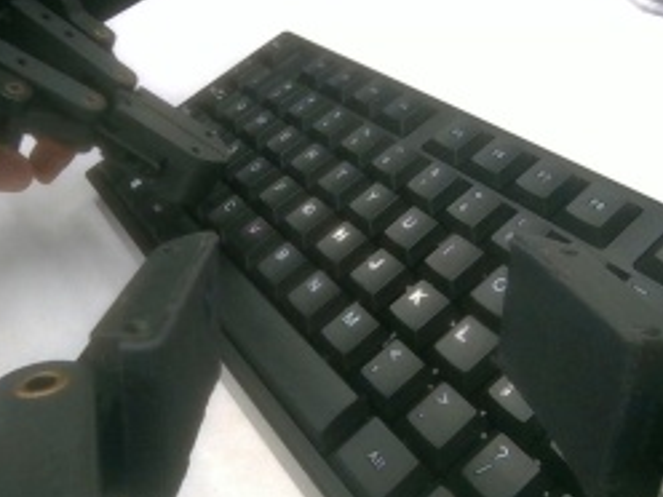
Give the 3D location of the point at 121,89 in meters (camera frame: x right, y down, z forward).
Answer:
(-0.075, -0.057, 0.204)

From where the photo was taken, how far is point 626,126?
225 millimetres

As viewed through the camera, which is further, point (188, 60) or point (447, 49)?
point (188, 60)

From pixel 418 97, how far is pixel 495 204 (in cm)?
6.9

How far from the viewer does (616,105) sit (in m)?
0.234

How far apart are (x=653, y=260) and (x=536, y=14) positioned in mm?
174

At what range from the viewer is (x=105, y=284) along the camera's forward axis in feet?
0.798

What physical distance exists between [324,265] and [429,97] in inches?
3.42

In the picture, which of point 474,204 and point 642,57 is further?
point 642,57

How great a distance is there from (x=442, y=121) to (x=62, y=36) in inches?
5.61

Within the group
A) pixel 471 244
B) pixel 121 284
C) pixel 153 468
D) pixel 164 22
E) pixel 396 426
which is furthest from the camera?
pixel 164 22

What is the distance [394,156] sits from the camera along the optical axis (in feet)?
0.702

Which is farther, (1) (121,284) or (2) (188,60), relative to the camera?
(2) (188,60)

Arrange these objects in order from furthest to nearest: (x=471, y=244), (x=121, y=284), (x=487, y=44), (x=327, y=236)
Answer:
(x=487, y=44)
(x=121, y=284)
(x=327, y=236)
(x=471, y=244)

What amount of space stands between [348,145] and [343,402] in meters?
0.104

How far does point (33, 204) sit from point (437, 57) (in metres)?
0.219

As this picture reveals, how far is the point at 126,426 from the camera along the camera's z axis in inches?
2.70

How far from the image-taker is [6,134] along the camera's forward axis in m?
0.181

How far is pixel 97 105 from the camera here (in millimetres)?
187

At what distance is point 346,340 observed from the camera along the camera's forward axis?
0.564 feet

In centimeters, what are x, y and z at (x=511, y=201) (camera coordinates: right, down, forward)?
(5.9, -1.5, 19.1)

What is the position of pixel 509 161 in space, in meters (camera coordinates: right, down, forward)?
(0.060, -0.029, 0.197)

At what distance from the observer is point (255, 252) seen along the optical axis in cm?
20.5
